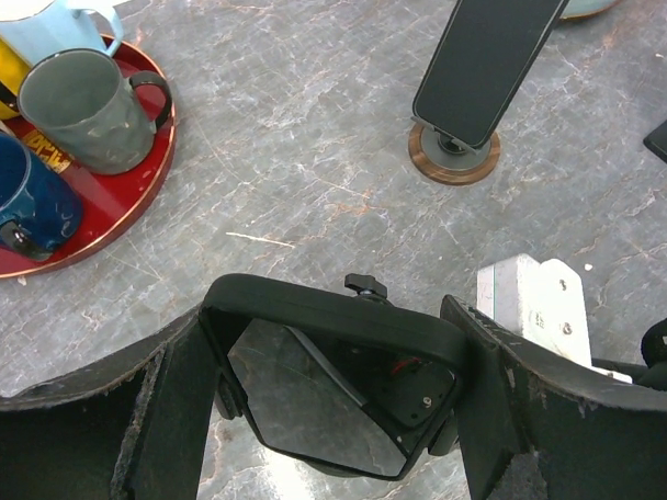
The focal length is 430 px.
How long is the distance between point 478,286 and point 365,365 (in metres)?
0.090

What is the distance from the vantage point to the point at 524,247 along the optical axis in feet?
1.315

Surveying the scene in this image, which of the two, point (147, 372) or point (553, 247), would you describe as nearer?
point (147, 372)

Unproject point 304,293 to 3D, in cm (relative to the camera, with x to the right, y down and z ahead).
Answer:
(-0.8, 1.2, 11.6)

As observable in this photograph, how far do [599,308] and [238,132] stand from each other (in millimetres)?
395

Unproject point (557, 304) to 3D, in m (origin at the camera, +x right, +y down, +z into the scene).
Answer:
(0.093, 0.022, 0.174)

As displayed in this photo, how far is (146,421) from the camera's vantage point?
83 millimetres

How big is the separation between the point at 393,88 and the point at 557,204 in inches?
8.44

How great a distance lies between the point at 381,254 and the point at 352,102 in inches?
7.18

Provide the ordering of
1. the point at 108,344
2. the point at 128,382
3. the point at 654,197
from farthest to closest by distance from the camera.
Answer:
1. the point at 654,197
2. the point at 108,344
3. the point at 128,382

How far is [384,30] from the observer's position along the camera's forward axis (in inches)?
20.19

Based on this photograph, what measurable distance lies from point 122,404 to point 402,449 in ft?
0.364

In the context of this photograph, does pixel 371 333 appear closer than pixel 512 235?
Yes

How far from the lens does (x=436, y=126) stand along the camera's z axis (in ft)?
1.248

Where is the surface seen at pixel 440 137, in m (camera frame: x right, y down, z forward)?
(0.108, -0.114, 0.434)

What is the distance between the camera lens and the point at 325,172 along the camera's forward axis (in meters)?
0.442

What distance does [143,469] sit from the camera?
0.082 meters

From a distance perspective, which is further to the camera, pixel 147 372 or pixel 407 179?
pixel 407 179

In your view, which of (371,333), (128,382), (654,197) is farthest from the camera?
(654,197)

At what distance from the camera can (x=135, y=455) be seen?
3.11 inches

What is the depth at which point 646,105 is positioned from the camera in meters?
0.454

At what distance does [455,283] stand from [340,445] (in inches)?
10.00

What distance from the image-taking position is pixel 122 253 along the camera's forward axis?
1.377ft
